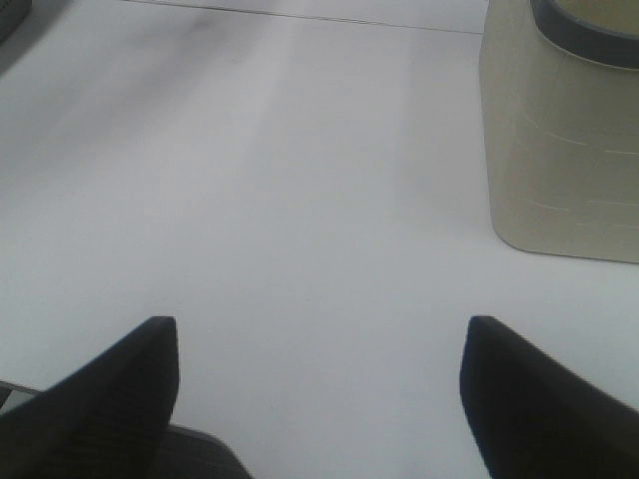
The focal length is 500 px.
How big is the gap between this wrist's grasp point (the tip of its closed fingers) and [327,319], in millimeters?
289

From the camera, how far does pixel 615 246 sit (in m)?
0.416

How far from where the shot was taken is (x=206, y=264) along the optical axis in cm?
44.3

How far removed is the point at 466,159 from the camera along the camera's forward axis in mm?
524

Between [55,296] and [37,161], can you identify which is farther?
[37,161]

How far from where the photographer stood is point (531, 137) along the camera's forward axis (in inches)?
14.19

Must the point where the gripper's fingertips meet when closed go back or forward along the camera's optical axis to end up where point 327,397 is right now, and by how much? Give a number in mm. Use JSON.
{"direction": "forward", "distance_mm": 244}

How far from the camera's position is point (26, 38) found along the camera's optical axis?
696mm

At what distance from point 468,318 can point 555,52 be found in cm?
20.6

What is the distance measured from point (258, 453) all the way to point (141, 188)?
0.944ft

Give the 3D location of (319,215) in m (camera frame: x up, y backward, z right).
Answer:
(0.007, -0.478, -0.001)

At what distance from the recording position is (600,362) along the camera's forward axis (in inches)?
14.87

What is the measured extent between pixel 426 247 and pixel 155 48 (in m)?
0.465

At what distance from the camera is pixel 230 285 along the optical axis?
42.8cm

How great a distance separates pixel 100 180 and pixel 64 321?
0.163 meters

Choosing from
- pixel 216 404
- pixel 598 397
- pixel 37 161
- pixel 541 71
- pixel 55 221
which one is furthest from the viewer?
pixel 37 161

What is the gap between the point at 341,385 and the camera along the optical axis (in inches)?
14.57

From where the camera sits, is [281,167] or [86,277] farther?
[281,167]

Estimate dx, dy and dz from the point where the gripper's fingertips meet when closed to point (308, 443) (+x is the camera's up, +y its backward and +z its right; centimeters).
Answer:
(-12.1, -22.5, -0.8)

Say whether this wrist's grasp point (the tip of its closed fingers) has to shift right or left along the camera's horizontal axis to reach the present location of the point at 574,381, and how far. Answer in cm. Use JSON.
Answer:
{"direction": "right", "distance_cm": 4.5}

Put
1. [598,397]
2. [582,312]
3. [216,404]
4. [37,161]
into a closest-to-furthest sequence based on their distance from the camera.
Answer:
1. [598,397]
2. [216,404]
3. [582,312]
4. [37,161]

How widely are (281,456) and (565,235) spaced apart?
0.283 metres

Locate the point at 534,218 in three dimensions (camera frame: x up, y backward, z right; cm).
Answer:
(0.3, -40.8, 17.5)

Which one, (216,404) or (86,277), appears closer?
(216,404)

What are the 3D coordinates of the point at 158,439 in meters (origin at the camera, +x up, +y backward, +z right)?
(-0.047, -0.108, -0.035)

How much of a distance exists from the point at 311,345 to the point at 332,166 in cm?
20.4

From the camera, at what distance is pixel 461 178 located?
0.507m
